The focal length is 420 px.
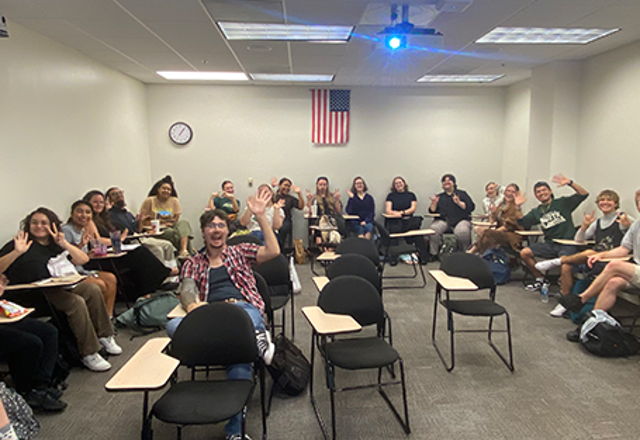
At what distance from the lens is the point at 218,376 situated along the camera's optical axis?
136 inches

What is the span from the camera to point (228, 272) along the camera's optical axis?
3.12m

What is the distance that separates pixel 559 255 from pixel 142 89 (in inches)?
288

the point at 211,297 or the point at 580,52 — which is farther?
the point at 580,52

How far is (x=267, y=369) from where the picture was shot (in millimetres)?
3193

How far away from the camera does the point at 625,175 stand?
593cm

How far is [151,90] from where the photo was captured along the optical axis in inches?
301

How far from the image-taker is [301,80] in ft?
25.2

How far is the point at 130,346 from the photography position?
403cm

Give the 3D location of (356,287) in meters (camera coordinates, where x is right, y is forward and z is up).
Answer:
(0.25, 3.25, -0.52)

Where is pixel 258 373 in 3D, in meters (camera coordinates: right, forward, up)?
(-0.46, 2.97, -1.10)

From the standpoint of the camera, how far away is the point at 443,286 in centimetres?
375

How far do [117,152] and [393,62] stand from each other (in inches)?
177

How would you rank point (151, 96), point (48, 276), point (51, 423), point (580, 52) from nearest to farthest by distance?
point (51, 423), point (48, 276), point (580, 52), point (151, 96)

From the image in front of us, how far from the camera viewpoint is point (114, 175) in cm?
621

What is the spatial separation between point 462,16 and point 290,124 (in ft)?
14.6

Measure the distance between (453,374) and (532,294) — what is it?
9.42ft

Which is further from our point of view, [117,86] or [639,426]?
[117,86]

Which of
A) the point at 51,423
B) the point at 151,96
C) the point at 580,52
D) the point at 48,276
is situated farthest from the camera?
the point at 151,96

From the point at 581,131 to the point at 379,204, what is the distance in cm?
349

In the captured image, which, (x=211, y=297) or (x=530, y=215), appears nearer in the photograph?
(x=211, y=297)

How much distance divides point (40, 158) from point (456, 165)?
24.5 ft

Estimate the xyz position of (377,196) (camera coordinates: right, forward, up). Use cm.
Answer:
(111, 873, 49)
